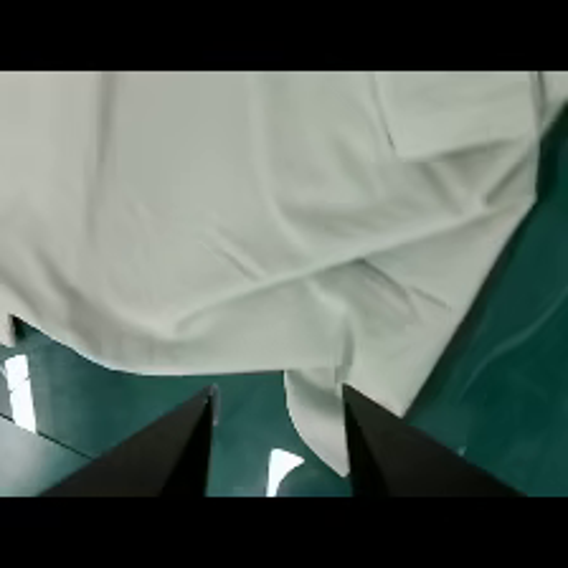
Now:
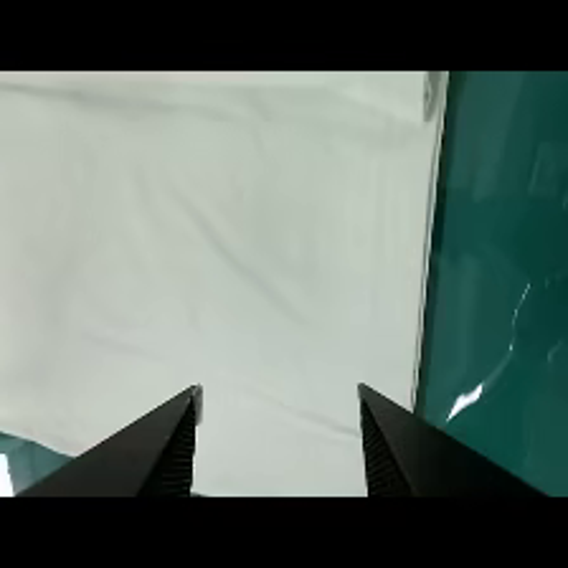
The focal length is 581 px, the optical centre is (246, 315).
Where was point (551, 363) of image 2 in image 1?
out of view
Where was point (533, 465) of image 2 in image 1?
out of view
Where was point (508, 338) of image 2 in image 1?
out of view
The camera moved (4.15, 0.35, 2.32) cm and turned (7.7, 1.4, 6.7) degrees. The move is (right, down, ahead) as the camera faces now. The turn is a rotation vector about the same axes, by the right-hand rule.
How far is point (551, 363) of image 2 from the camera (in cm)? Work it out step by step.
Same point in image 1: out of view, so can't triangulate
Depth ~ 27.1 cm
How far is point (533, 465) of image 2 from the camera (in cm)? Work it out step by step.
Same point in image 1: out of view, so can't triangulate
Depth ~ 29.0 cm
